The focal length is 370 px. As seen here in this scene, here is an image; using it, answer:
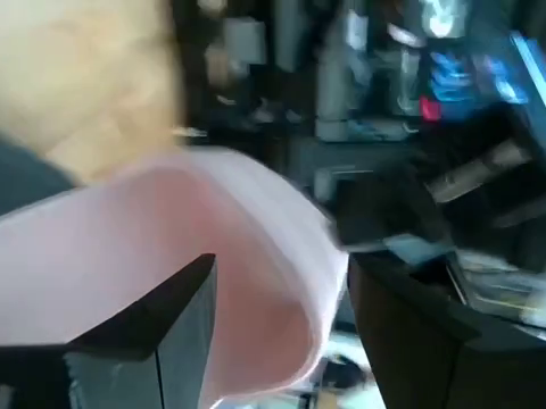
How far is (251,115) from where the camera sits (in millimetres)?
478

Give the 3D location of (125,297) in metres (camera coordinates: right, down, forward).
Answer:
(-0.064, 0.040, 0.156)

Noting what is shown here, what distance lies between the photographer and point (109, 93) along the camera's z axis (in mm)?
343

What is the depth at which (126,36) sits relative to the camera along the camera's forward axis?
35.6 cm

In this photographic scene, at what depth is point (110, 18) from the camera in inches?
12.98

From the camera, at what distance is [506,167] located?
0.668 ft

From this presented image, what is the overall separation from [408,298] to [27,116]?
28.9cm

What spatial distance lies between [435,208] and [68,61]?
0.964 feet

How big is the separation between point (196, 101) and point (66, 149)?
213 millimetres

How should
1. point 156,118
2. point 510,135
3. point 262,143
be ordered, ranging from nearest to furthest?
1. point 510,135
2. point 156,118
3. point 262,143

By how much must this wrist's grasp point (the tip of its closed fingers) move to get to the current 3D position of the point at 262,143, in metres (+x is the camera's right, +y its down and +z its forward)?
(-0.020, -0.100, 0.382)

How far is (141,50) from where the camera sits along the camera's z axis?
0.381 m

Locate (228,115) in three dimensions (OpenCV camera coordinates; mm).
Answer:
(-60, -118, 485)

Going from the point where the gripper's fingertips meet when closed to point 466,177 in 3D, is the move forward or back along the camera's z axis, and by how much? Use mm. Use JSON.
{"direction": "forward", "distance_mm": 103}

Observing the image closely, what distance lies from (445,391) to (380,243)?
143 millimetres

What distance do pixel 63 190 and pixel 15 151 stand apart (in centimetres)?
4.7

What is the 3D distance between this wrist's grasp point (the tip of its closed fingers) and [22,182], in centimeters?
20.5

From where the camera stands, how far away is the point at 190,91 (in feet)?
1.548

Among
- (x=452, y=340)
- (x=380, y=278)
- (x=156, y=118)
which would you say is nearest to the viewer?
(x=452, y=340)

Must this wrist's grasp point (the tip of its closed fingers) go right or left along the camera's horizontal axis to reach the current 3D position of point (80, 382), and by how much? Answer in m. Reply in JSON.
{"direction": "left", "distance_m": 0.024}

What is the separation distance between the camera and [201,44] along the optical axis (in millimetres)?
440

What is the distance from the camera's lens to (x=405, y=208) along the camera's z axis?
210 millimetres

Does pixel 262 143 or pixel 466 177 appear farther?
pixel 262 143

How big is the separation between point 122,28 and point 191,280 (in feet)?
1.144

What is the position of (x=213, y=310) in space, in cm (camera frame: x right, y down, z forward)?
(-1.6, 2.8, 9.5)

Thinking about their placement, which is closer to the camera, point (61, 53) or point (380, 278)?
point (380, 278)

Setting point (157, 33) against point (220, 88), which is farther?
point (220, 88)
